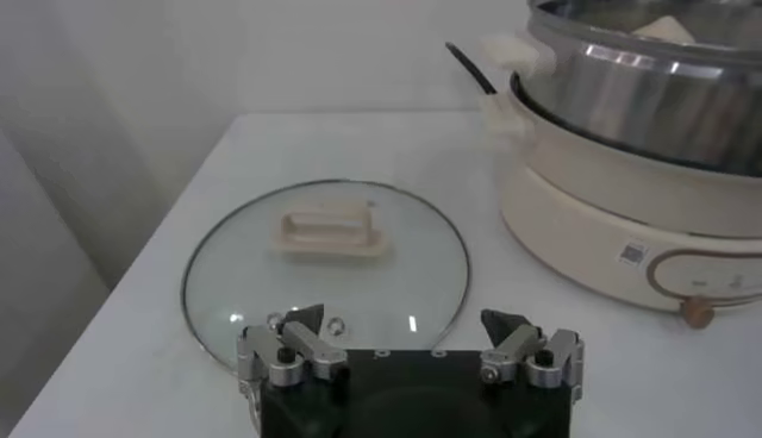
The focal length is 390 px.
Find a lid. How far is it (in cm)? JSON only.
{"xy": [345, 245], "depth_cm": 37.6}
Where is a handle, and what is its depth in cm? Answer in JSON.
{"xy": [326, 227], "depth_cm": 38.3}
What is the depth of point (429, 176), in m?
0.52
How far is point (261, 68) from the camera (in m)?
0.63
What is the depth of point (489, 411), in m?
0.13
